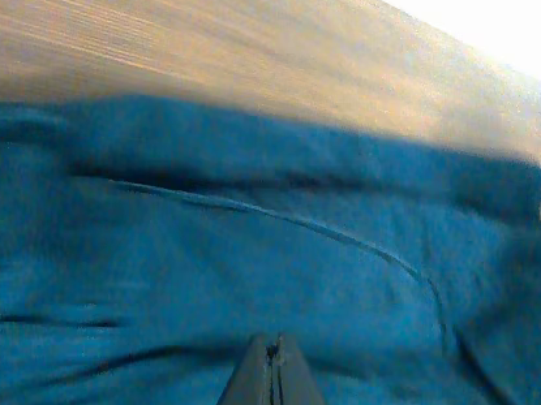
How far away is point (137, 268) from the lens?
190 mm

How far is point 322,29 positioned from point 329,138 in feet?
0.330

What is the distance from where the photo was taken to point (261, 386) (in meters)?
0.069

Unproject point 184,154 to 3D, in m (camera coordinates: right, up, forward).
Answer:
(-0.046, 0.026, 0.226)

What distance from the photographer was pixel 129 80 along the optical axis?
229 mm

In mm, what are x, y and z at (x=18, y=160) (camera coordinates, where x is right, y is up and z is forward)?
(-108, 18, 182)

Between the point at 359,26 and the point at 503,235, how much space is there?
0.727 ft

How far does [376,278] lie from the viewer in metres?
0.269

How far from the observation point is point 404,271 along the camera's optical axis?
287 millimetres

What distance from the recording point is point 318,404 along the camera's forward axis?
0.208 ft

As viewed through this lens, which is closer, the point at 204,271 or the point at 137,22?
the point at 204,271

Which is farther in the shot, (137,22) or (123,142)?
(137,22)

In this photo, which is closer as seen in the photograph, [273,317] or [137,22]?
[273,317]

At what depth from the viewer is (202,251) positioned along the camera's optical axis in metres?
0.210

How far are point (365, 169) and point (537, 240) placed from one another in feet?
0.710

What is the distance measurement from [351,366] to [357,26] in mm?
274

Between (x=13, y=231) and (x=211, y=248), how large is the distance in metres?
0.086

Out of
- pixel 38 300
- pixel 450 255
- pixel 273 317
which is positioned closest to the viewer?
pixel 38 300

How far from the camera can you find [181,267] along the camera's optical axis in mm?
202

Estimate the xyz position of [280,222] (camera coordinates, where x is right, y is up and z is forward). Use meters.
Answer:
(0.006, -0.011, 0.243)

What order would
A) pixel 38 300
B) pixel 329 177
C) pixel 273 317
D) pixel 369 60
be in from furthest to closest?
pixel 369 60
pixel 329 177
pixel 273 317
pixel 38 300

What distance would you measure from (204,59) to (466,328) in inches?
10.05

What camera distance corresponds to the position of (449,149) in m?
0.369
